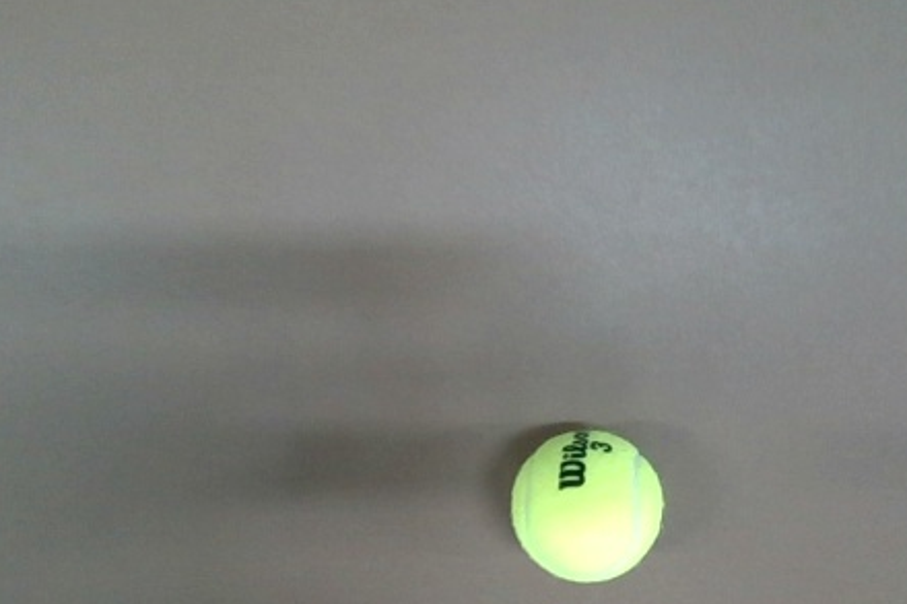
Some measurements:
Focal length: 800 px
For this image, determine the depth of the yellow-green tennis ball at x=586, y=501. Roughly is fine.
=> 33 centimeters
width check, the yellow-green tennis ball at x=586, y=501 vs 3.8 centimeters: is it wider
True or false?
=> true
